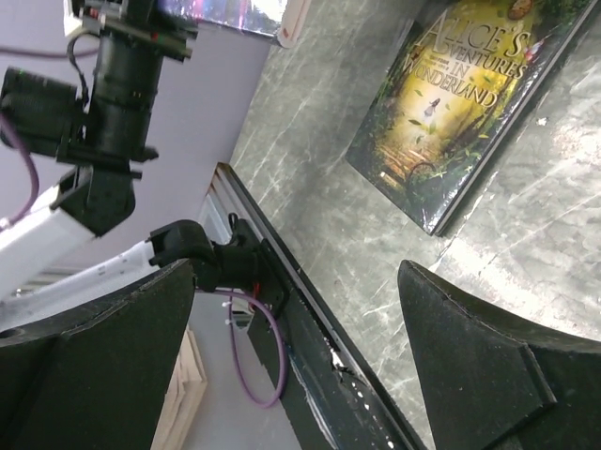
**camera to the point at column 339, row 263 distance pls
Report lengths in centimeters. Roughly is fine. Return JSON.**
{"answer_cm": 41}

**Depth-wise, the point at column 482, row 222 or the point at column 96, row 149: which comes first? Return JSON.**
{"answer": "point at column 482, row 222"}

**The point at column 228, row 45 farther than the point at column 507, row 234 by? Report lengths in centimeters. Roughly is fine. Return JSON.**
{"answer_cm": 38}

